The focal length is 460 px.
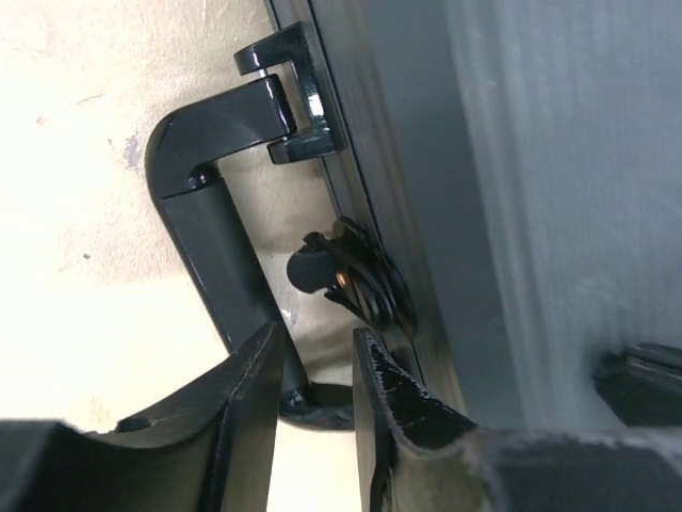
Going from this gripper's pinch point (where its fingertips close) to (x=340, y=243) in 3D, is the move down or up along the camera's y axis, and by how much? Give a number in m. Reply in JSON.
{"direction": "up", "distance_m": 0.029}

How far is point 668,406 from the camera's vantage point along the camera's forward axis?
10.3 centimetres

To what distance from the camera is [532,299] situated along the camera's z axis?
0.344 ft

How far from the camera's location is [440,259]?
0.337 ft

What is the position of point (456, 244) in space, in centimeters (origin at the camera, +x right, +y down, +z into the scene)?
(2.5, -0.2, 10.0)

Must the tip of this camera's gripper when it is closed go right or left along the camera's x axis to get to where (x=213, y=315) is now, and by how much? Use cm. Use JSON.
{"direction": "left", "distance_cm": 4.0}

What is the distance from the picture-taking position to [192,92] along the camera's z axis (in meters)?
0.162

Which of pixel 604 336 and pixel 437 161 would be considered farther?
pixel 604 336

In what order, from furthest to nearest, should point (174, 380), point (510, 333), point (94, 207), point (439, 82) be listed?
1. point (174, 380)
2. point (94, 207)
3. point (510, 333)
4. point (439, 82)

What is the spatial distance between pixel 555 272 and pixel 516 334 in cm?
1.7

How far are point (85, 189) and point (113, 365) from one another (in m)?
0.070

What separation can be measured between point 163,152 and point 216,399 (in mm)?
94

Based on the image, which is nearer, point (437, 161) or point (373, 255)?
point (437, 161)

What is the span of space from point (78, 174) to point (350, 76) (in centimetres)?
11.0

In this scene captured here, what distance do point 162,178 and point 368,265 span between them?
0.242 ft

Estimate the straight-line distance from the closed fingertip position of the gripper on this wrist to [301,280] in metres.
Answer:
0.027

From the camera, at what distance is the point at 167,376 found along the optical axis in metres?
0.190

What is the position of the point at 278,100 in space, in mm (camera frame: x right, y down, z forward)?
(-18, -45, 133)

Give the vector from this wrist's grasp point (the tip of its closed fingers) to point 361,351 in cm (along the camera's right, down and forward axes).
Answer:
(1.3, -0.1, -3.2)

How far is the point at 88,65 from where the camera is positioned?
0.151 metres

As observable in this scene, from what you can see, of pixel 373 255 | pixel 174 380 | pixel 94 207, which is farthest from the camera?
pixel 174 380

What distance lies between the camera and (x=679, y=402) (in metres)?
0.101

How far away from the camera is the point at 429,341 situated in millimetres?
127

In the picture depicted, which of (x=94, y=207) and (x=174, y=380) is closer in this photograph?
(x=94, y=207)

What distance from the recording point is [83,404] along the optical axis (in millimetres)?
184

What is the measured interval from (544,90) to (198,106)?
97mm

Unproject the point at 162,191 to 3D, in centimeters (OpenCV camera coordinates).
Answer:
(-6.0, -2.2, 15.4)
